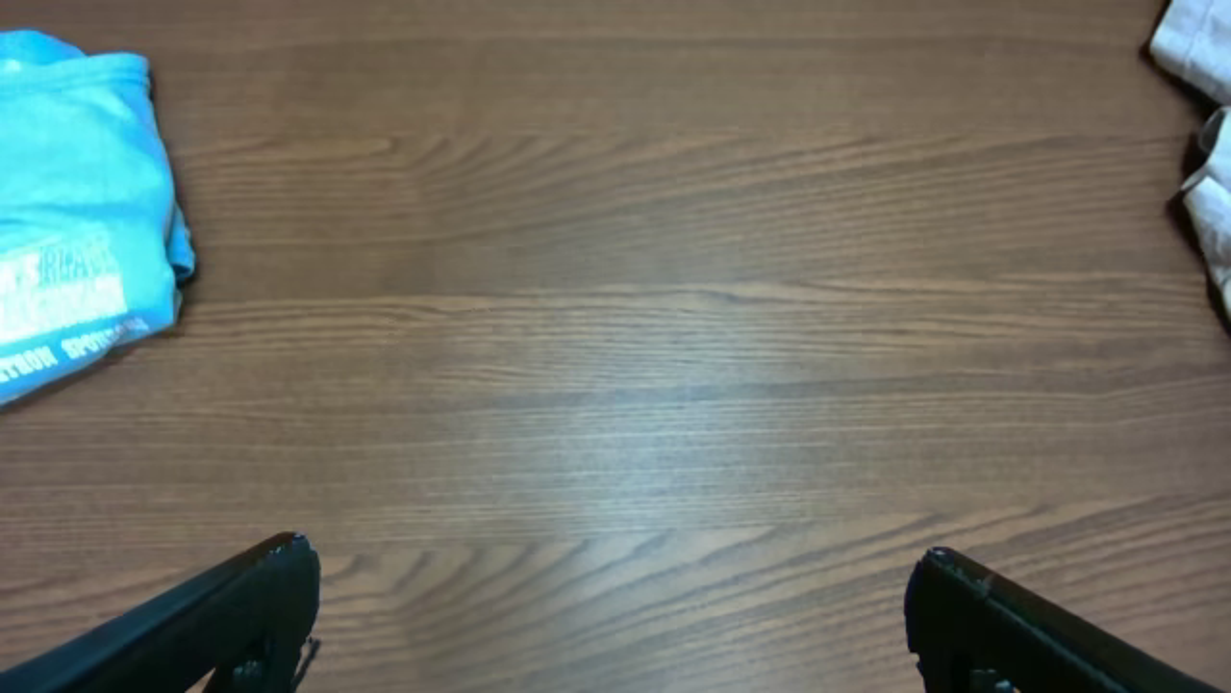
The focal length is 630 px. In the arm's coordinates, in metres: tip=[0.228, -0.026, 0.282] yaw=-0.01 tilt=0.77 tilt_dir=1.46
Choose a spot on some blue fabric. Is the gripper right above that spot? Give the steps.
Blue fabric: at (97, 249)
Going straight down, the gripper lands at: (565, 554)
Gap right in the image ~ -0.273 m
Gap up in the image ~ 0.161 m
Image right, in the arm's axes = (cos(yaw), sin(yaw)) = (cos(-0.01), sin(-0.01)) = (1.000, -0.010)
Image up, in the arm's axes = (-sin(yaw), cos(yaw)) = (0.010, 1.000)
Move = gap right * image right + gap up * image up = -0.273 * (1.000, -0.010) + 0.161 * (0.010, 1.000) = (-0.271, 0.164) m
Goal = tip + move = (0.228, -0.026) + (-0.271, 0.164) = (-0.043, 0.138) m
Distance to move = sqrt((-0.271)**2 + 0.164**2) = 0.317 m
Lined up (within 0.02 m)? 0.317 >= 0.02, so no
